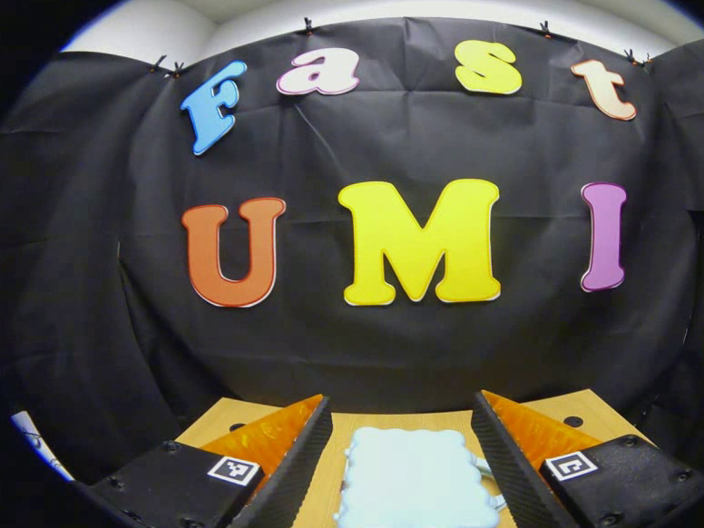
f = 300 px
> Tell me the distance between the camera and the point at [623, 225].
around 18.0 inches
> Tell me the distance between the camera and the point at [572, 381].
around 20.6 inches
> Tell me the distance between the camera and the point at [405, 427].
around 21.9 inches
